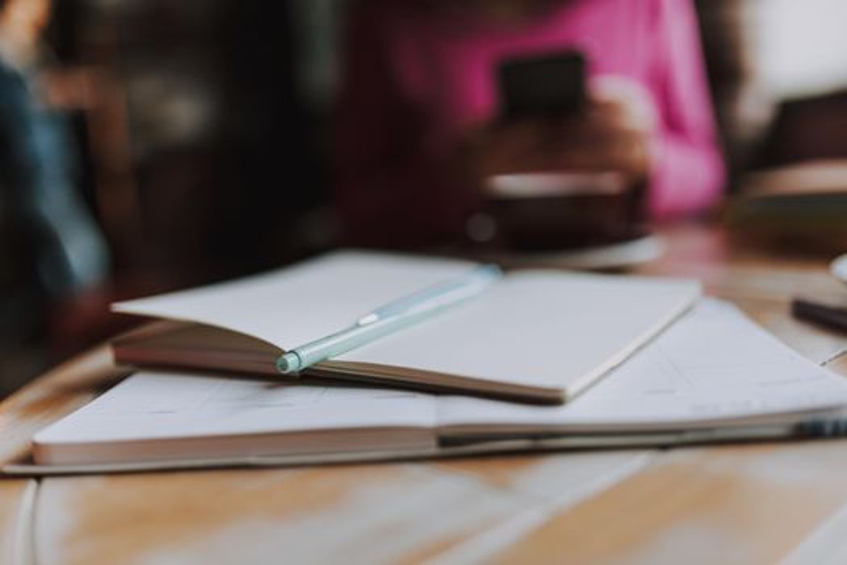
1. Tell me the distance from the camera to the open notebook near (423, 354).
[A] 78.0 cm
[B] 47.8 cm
B
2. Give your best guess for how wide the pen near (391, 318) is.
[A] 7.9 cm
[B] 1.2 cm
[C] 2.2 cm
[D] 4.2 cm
B
